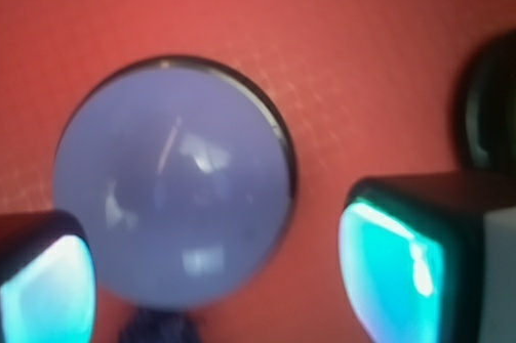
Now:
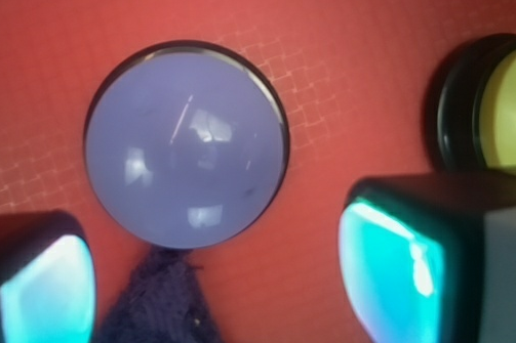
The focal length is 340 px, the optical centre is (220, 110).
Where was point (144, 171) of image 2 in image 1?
[126, 211]
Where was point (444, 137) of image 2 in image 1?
[480, 150]
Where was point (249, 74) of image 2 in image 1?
[243, 89]
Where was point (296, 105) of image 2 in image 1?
[303, 123]
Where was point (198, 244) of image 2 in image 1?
[199, 296]
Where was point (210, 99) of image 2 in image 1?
[199, 121]
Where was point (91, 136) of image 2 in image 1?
[61, 173]
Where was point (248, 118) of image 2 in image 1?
[246, 140]
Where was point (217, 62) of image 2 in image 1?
[205, 78]
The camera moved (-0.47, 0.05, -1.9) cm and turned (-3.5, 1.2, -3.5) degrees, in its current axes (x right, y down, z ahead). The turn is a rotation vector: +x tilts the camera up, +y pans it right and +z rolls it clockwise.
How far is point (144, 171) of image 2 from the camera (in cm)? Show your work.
Match in image 1: (126, 211)
Lens distortion: small
Without the rotation = (126, 211) rotated by (3.5, -1.2, 3.5) degrees = (114, 183)
Parallax in x = 114 − 144 = -30 px
Pixels from centre = 114 − 220 = -106 px
Depth = (focal length × move right − pixels from centre × move ahead) ÷ parallax = (340 × (-0.47) − (-106) × (-1.9)) ÷ (-30) = (-159.8 − 201.4) ÷ (-30) = -361.2 ÷ (-30) = 12.0 cm
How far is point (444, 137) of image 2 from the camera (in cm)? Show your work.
Match in image 1: (480, 150)
Lens distortion: too large to triangulate
Estimated depth ≈ 14.2 cm
